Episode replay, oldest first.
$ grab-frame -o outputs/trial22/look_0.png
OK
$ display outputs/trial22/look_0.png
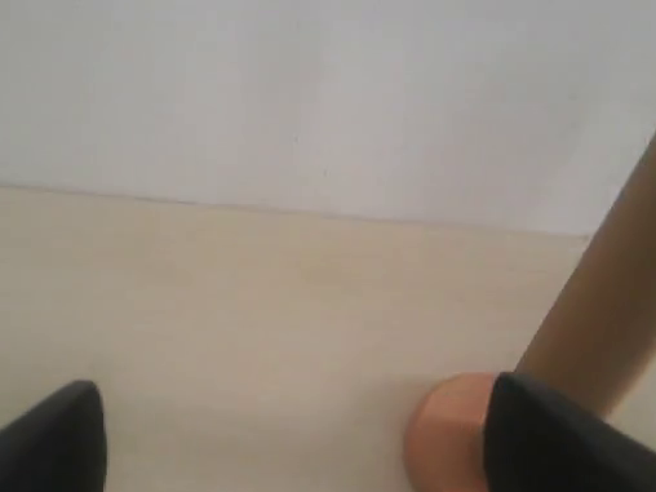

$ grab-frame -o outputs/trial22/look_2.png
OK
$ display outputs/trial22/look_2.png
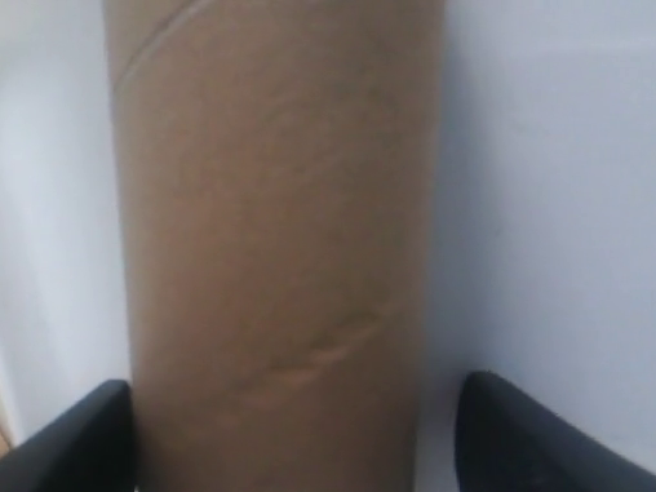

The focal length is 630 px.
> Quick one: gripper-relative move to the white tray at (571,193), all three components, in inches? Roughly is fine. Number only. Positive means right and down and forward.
[2, -2, 0]
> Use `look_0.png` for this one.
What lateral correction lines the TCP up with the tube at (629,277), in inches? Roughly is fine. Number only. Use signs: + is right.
6
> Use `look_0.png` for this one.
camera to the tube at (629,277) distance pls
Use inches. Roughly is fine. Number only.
11
